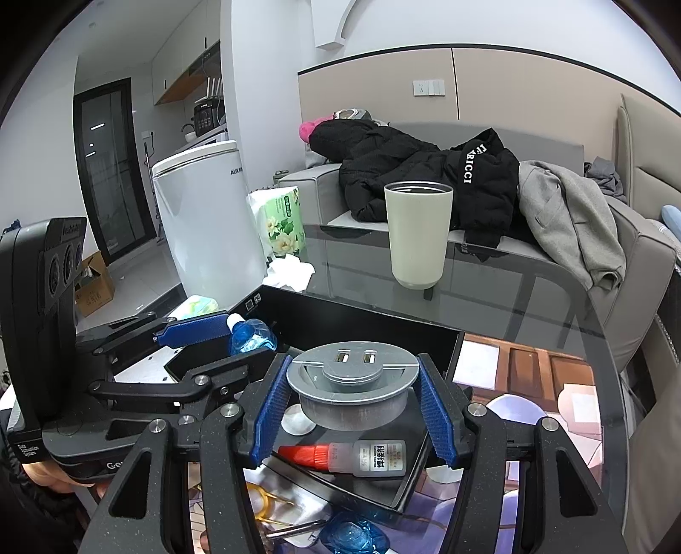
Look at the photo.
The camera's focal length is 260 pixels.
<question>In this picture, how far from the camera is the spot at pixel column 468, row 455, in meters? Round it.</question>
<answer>0.06 m</answer>
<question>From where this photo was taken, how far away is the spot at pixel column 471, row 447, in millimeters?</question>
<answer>63 mm</answer>
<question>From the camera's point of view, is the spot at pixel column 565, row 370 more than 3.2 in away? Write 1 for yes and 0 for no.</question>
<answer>1</answer>
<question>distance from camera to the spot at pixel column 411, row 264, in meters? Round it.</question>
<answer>0.32 m</answer>
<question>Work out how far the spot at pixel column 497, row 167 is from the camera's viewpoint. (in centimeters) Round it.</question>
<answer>56 cm</answer>
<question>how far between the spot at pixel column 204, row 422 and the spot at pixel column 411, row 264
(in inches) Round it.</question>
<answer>12 in</answer>
